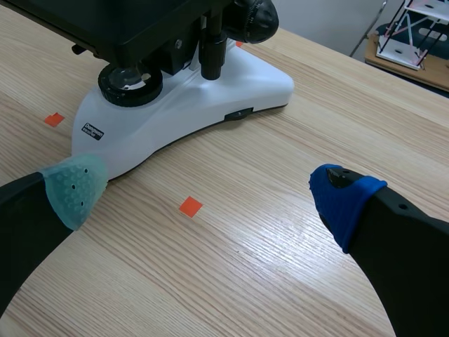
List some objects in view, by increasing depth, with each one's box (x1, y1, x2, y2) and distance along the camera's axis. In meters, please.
1. orange tape square: [180, 197, 203, 218], 0.307 m
2. orange tape square: [44, 113, 65, 127], 0.347 m

